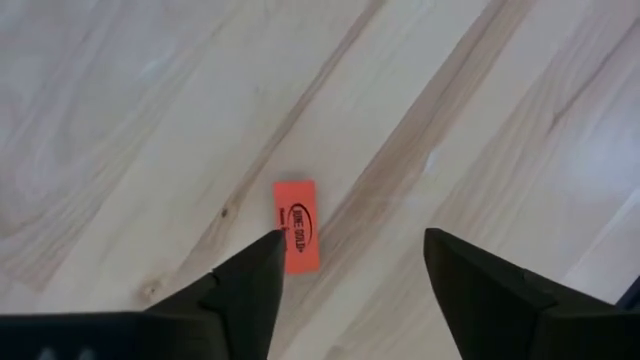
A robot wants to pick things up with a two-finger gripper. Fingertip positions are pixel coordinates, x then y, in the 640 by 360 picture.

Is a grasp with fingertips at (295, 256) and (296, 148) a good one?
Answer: No

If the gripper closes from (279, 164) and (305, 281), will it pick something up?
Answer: Yes

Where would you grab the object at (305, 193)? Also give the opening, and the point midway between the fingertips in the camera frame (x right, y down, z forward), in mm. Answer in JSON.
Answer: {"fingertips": [[255, 227], [335, 222]], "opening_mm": 41, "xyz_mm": [-13, 21, 166]}

